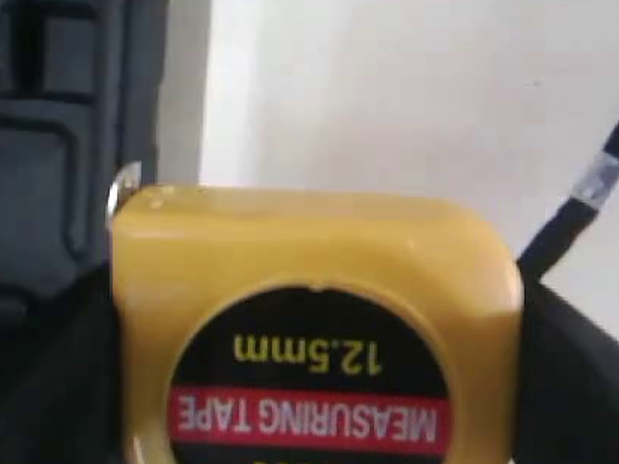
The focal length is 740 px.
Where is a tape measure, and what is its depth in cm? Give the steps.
Location: (320, 341)
Edge pixels: (123, 359), (517, 359)
Size in the image = 517 − 123 = 394 px
True size ≈ 5.4 cm
Depth = focal length × true size ÷ size in the image = 740 × 5.4 ÷ 394 = 10.1 cm
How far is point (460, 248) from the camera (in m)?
0.100
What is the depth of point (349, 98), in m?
0.167
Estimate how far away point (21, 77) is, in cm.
14.4
